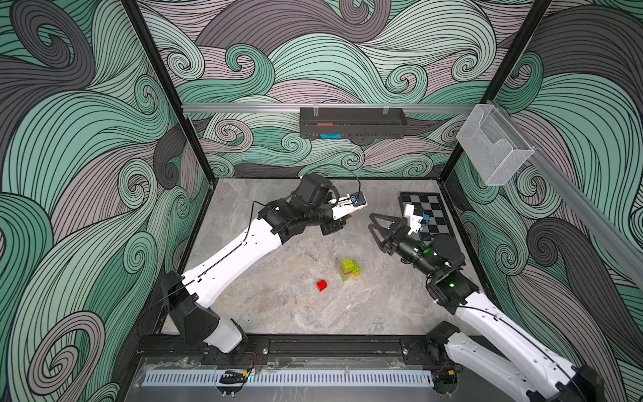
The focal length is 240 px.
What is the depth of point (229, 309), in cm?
83.3
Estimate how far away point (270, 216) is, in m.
0.496
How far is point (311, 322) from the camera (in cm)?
80.7
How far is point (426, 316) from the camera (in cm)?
81.8
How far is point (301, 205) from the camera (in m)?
0.528
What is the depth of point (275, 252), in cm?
98.0
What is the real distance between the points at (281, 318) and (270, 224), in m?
0.485
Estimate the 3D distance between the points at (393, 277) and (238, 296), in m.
0.565
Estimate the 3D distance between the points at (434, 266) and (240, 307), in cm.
64.1
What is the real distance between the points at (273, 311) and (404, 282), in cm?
48.3
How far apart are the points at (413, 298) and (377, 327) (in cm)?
17.0
